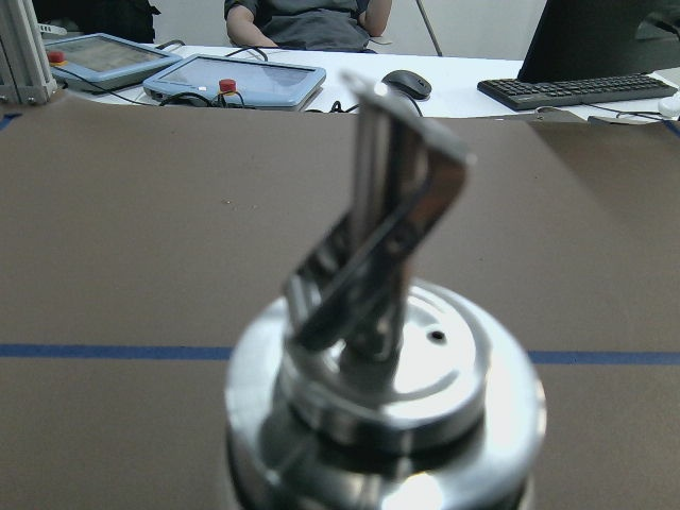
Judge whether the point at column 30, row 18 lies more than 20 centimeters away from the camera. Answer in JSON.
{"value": true}
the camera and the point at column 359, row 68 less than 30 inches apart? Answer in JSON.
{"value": false}
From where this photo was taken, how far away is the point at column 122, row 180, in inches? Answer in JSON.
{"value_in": 18.0}
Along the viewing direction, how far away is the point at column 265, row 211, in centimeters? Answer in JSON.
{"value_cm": 42.6}
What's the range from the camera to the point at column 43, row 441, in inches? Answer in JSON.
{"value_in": 9.6}
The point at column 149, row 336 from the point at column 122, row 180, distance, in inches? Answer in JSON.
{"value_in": 8.4}
